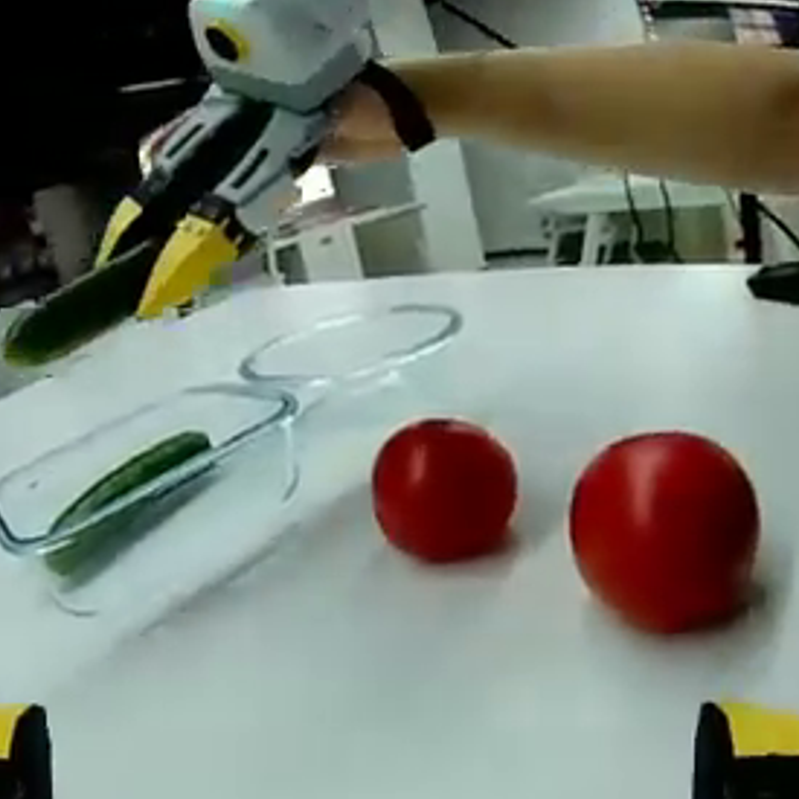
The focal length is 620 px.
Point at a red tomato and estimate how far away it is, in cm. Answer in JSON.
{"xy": [443, 472], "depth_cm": 26.3}
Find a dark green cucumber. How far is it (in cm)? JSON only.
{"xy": [100, 297], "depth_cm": 27.6}
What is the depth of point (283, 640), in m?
0.254
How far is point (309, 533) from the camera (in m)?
0.336
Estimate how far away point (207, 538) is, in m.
0.352
